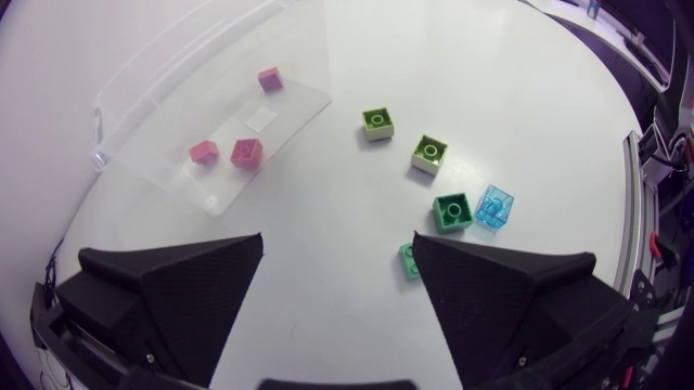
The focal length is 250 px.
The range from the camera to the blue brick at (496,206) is 8.0in.
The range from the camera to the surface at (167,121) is 6.0in.
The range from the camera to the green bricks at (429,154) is 9.6in.
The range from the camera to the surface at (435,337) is 6.8in.
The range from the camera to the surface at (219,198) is 10.1in.
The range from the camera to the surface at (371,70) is 14.1in.
